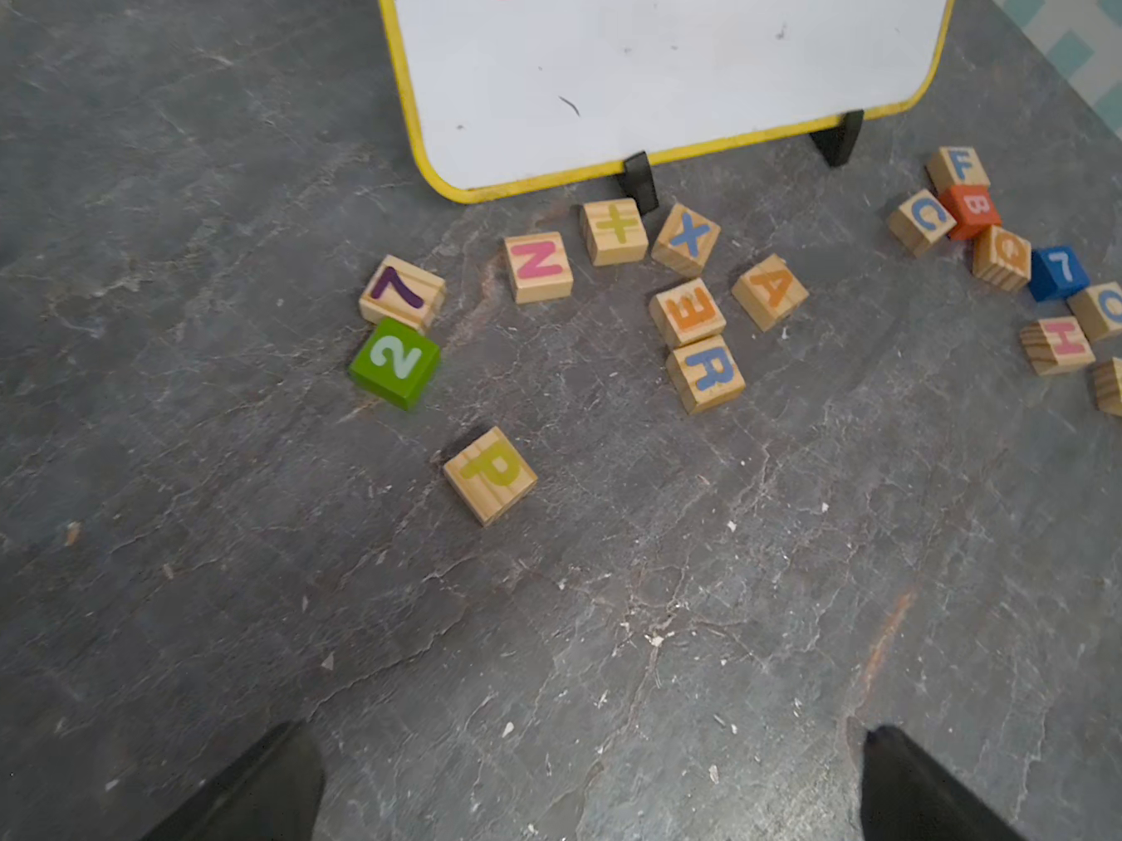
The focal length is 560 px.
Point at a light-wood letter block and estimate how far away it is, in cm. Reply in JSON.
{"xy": [537, 258], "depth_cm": 28.6}
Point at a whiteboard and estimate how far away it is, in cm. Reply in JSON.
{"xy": [670, 57], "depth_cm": 28.6}
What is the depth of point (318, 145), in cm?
30.0
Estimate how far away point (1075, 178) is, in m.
0.417
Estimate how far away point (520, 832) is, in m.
0.216
